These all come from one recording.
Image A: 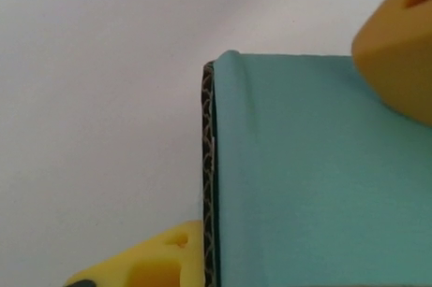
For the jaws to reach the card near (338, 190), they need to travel 2.1 cm to the right, 2.9 cm up and 1.5 cm back.
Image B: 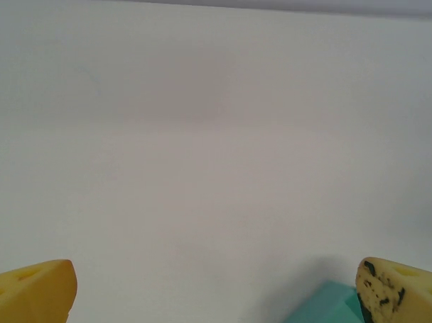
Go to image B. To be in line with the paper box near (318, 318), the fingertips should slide 10.9 cm to the right.
